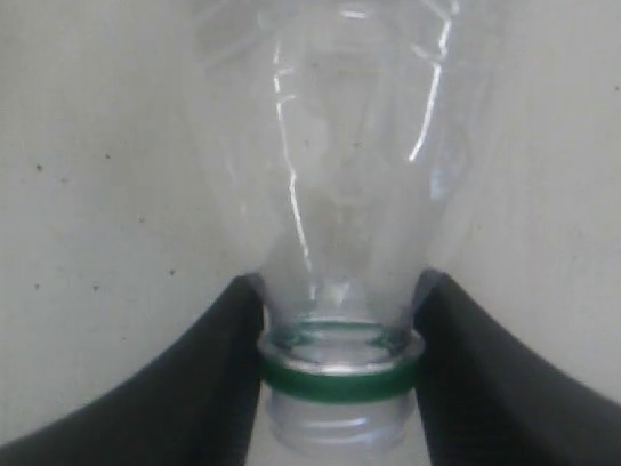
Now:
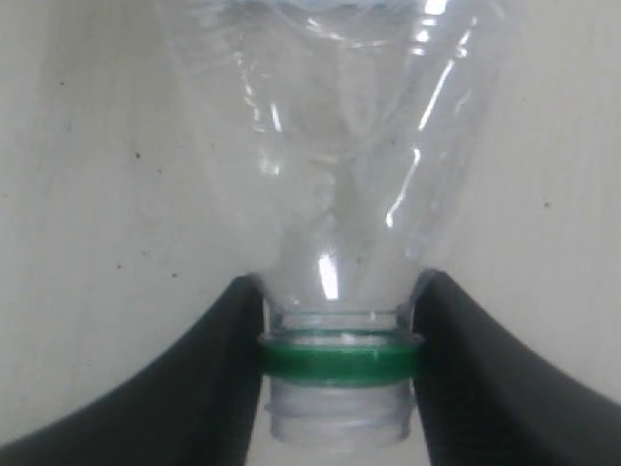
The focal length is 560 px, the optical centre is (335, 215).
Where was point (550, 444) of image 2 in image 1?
on the gripper
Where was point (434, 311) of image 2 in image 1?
on the gripper
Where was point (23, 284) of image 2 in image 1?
out of view
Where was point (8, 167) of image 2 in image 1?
out of view
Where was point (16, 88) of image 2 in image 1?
out of view
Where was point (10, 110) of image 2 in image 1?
out of view
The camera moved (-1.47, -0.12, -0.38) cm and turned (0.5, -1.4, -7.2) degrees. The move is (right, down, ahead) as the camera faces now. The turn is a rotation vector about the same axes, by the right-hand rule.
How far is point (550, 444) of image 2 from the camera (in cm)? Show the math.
In image 1: it moves with the camera, so can't triangulate
Depth by eye ≈ 5.9 cm
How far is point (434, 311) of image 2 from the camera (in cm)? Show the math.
In image 1: it moves with the camera, so can't triangulate
Depth by eye ≈ 10.6 cm
